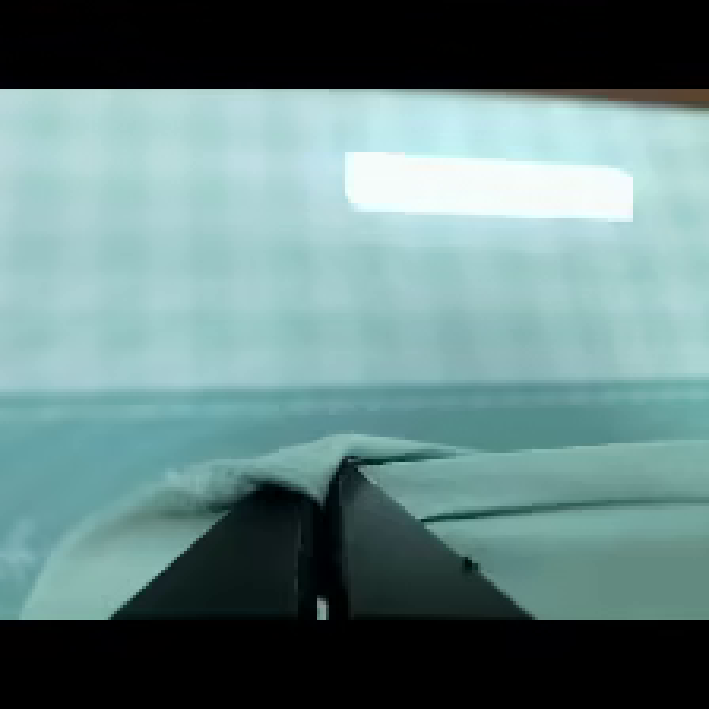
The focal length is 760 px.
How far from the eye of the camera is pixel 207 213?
699mm

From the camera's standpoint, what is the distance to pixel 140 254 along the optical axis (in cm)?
66.6

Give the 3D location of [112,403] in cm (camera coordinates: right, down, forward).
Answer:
(-17.4, 2.9, 60.8)

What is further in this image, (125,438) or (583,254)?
(583,254)

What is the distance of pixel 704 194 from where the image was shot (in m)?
0.860

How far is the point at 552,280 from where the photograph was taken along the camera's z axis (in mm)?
764

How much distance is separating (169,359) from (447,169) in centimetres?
35.7

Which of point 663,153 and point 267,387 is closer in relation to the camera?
point 267,387

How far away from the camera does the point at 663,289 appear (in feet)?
2.607

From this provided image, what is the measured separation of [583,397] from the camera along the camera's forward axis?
0.721m

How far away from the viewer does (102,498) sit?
57.9 centimetres

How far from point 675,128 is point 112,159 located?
639mm

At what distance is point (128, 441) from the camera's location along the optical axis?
0.600 m

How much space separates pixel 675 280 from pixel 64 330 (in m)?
0.613

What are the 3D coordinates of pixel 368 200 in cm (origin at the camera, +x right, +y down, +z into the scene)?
(3.7, -16.3, 74.7)

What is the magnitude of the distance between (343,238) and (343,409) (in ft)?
0.569

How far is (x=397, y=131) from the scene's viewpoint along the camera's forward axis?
0.789m

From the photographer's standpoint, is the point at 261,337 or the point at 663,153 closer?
the point at 261,337

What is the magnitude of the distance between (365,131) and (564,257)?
0.242 metres

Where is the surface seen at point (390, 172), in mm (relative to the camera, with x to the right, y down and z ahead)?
(61, -196, 767)

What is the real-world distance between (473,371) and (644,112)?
1.392ft
